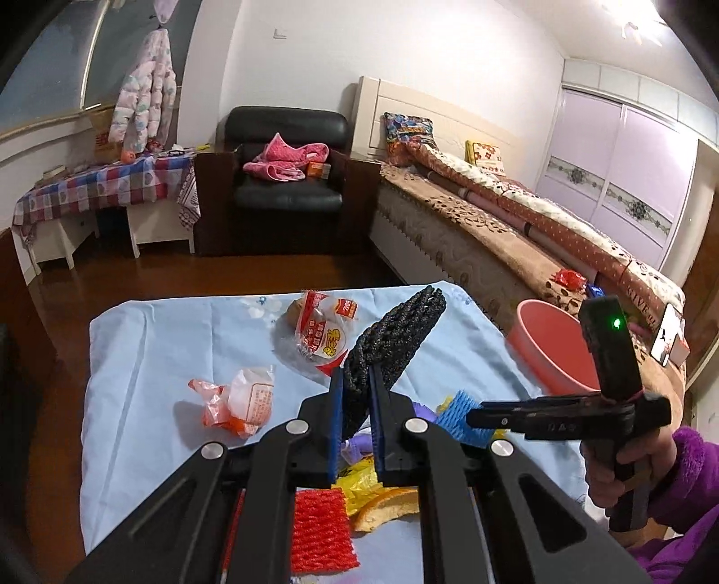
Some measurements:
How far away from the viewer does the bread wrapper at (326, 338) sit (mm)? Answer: ~279 millimetres
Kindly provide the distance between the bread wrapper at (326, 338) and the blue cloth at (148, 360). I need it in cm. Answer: ~19.8 centimetres
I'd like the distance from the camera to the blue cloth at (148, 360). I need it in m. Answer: ~0.227 metres
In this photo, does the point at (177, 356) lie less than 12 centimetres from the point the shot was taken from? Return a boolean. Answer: false
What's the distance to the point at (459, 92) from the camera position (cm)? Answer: ~167.9 centimetres
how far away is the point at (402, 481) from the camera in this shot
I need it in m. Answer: ~0.066 metres
